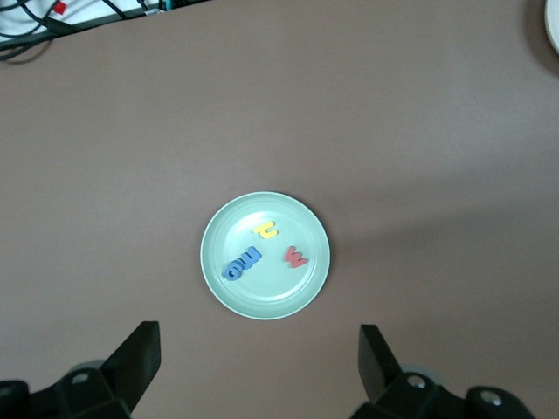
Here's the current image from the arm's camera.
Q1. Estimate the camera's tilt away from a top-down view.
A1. 4 deg.

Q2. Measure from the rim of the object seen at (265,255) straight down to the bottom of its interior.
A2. 19 mm.

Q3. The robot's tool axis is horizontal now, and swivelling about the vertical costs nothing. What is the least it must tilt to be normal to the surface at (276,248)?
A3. 90 deg.

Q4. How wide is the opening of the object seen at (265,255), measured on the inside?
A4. 189 mm.

